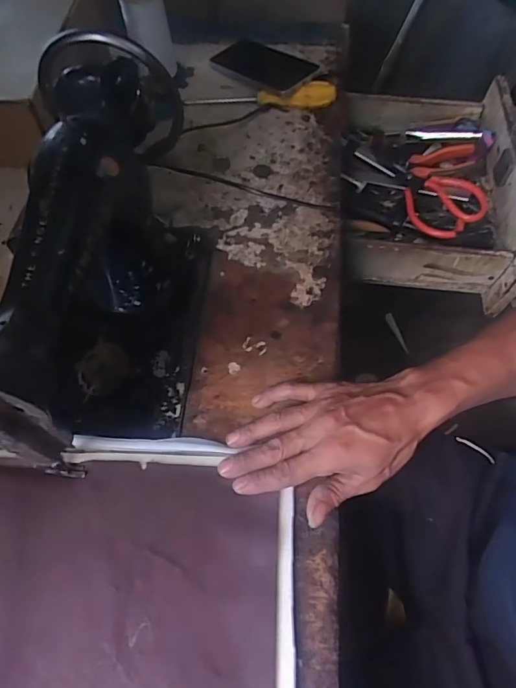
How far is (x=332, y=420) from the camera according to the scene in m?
0.395

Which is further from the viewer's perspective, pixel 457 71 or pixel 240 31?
pixel 457 71

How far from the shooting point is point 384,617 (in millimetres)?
569

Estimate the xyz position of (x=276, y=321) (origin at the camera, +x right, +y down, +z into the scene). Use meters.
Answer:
(0.020, -0.025, 0.497)

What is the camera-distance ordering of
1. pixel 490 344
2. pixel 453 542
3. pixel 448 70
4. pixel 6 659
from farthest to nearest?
pixel 448 70 > pixel 453 542 > pixel 490 344 > pixel 6 659

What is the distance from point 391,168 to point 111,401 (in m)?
0.539

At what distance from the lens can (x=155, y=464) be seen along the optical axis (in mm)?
419

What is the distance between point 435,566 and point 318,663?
0.725 feet

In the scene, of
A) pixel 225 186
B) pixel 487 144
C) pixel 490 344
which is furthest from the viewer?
pixel 487 144

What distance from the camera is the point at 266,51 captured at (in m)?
0.691

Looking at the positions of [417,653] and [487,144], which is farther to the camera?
[487,144]

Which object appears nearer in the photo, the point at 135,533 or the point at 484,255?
the point at 135,533

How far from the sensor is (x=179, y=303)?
50.4 centimetres

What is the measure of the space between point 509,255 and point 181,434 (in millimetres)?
501

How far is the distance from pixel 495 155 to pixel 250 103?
388 millimetres

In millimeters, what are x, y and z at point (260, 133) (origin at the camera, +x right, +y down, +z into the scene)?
(4, -291, 635)

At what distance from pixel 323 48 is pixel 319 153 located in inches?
8.83

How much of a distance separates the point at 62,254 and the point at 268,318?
0.740 ft

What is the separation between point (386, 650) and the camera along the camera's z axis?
0.548 m

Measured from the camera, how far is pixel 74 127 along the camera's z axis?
1.216 ft

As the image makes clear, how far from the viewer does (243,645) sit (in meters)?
0.354

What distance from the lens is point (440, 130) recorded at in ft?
2.346

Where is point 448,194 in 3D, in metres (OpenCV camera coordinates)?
(0.272, -0.213, 0.656)
